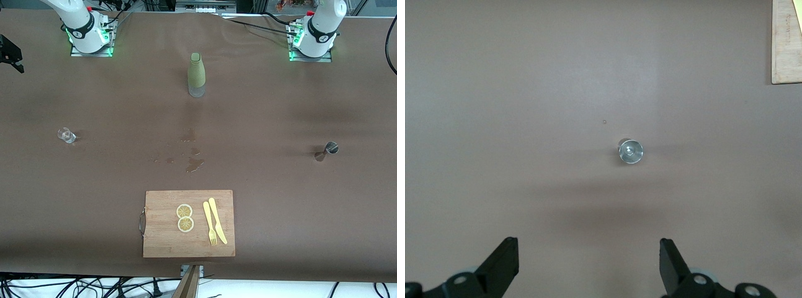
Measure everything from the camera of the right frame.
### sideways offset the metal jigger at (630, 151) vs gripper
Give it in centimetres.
6.1 cm right, roughly.

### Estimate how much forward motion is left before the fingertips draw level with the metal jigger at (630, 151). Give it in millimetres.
About 340 mm.

